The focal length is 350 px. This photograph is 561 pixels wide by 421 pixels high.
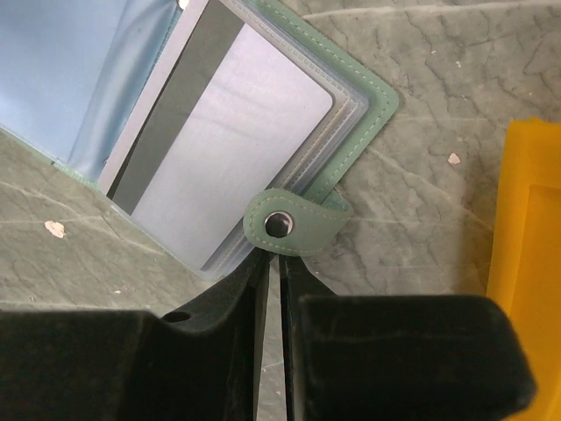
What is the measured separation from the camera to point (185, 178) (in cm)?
12.6

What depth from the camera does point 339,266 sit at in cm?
15.2

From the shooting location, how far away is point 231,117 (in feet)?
0.376

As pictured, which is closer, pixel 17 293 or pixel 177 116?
pixel 177 116

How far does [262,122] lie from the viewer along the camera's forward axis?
113 mm

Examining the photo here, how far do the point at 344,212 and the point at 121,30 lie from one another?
10.3cm

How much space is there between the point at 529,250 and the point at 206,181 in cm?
10.5

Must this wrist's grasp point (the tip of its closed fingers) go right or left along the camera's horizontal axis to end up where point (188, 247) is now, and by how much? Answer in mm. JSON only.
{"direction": "left", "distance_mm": 36}

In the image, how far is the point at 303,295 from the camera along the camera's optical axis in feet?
0.289

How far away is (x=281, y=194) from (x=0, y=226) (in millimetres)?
156

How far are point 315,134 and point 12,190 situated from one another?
0.487 feet

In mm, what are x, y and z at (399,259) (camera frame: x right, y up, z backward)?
(47, -22, -146)

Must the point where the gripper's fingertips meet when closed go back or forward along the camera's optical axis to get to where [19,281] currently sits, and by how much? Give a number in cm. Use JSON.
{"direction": "forward", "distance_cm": 3.6}

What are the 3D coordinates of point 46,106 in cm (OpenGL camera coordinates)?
(-9.8, 4.1, -13.9)

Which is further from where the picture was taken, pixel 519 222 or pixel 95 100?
pixel 95 100

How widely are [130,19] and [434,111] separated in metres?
0.111

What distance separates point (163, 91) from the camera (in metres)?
0.117

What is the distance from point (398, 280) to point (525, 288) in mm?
52

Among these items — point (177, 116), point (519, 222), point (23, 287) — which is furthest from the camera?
point (23, 287)

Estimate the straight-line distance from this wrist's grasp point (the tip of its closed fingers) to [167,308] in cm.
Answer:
7.3

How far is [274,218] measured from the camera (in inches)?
4.56

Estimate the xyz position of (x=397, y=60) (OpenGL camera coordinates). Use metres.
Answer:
(0.037, 0.050, -0.116)

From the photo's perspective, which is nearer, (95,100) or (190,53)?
(190,53)

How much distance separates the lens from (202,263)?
139 millimetres

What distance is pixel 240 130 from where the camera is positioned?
115mm

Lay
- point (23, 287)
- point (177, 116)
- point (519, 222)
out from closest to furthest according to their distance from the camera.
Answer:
point (519, 222), point (177, 116), point (23, 287)

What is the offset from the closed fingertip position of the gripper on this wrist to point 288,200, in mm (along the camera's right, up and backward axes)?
(4, 19, 37)
